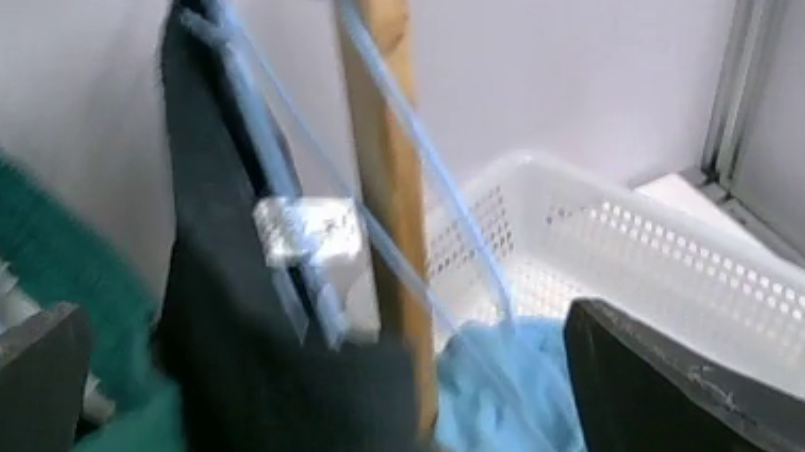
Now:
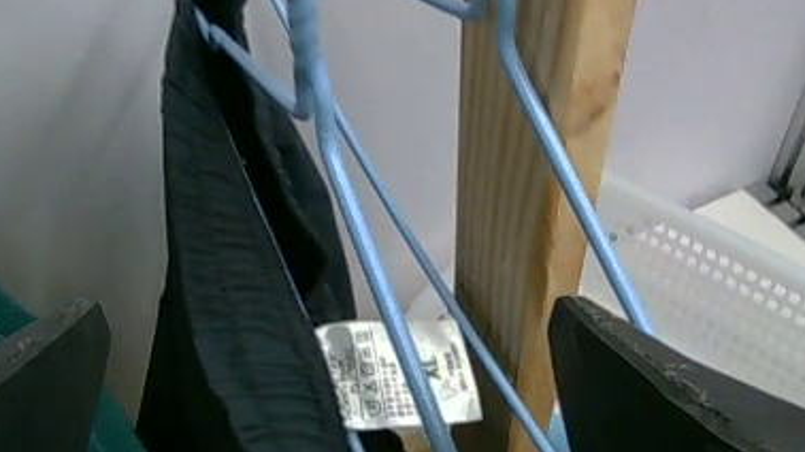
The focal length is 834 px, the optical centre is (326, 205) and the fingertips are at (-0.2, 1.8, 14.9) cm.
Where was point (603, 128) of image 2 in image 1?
[403, 48]
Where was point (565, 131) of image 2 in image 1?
[382, 53]
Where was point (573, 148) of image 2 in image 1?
[389, 63]
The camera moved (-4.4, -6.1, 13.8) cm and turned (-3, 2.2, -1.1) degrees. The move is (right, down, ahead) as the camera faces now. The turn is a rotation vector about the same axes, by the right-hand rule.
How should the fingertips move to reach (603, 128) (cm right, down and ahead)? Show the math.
Match in image 1: (403, 48)
Lens distortion: small
With the camera's turn undone = (403, 48) rotated by (3, -2.2, 1.1) degrees = (375, 4)
Disparity in x = 375 − 603 = -228 px
Pixels from centre = 375 − 326 = 49 px
Depth = (focal length × move right − pixels from centre × move ahead) / disparity = (834 × (-4.4) − 49 × 13.8) / (-228) = (-3669.6 − 676.2) / (-228) = -4345.8 / (-228) = 19.1 cm
Right of the camera = (x − centre x) × depth / focal length = (603 − 326) × 19.1 / 834 = 6.3 cm
Down from the camera = (y − centre y) × depth / focal length = (128 − 205) × 19.1 / 834 = -1.8 cm
Offset = (right, down, depth) − fingertips = (6.3, -1.8, 19.1) − (-0.2, 1.8, 14.9) = (6.5, -3.6, 4.2) cm
Between the fingers? no
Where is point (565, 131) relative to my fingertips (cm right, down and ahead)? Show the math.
Match in image 1: (382, 53)
Lens distortion: small
With the camera's turn undone = (382, 53) rotated by (3, -2.2, 1.1) degrees = (354, 9)
Disparity in x = 354 − 565 = -211 px
Pixels from centre = 354 − 326 = 28 px
Depth = (focal length × move right − pixels from centre × move ahead) / disparity = (834 × (-4.4) − 28 × 13.8) / (-211) = (-3669.6 − 386.4) / (-211) = -4056 / (-211) = 19.2 cm
Right of the camera = (x − centre x) × depth / focal length = (565 − 326) × 19.2 / 834 = 5.5 cm
Down from the camera = (y − centre y) × depth / focal length = (131 − 205) × 19.2 / 834 = -1.7 cm
Offset = (right, down, depth) − fingertips = (5.5, -1.7, 19.2) − (-0.2, 1.8, 14.9) = (5.7, -3.5, 4.3) cm
Between the fingers? no
